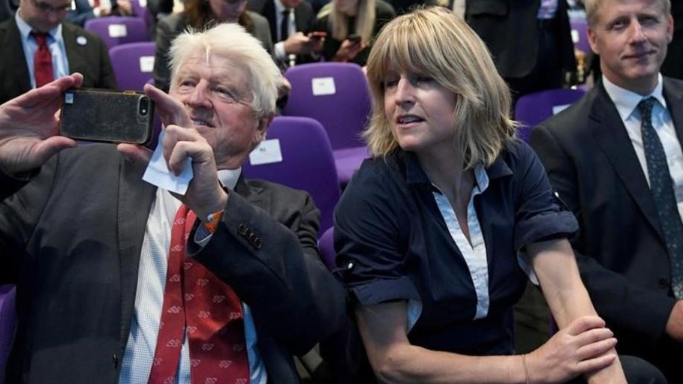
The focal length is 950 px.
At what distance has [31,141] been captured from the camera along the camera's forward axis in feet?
5.42

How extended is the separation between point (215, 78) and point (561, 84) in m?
2.80

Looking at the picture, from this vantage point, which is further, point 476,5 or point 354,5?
point 354,5

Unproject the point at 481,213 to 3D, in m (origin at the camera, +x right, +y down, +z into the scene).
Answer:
(0.28, 0.04, 1.93)

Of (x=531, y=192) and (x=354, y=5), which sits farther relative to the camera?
(x=354, y=5)

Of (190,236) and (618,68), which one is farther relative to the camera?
(618,68)

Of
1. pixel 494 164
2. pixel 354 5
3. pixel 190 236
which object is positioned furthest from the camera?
pixel 354 5

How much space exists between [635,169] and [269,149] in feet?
3.94

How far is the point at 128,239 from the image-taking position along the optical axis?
5.72 ft

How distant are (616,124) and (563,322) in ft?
2.26

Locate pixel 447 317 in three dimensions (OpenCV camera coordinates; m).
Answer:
(0.21, 0.25, 1.86)

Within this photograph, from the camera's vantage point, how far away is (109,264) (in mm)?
1711

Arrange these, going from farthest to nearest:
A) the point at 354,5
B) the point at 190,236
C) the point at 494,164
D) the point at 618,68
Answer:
1. the point at 354,5
2. the point at 618,68
3. the point at 494,164
4. the point at 190,236

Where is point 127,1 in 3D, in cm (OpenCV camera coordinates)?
(-179, -160, 803)

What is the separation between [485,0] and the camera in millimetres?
4154

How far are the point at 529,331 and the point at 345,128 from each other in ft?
4.40

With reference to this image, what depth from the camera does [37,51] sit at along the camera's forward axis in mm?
3934

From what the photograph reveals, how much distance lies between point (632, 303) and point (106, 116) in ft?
4.16

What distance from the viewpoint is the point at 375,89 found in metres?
2.01

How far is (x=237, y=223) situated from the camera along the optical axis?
1.63 meters

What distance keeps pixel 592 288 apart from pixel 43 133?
1282 mm

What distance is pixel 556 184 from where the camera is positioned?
2.32m

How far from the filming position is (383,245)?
1.85m
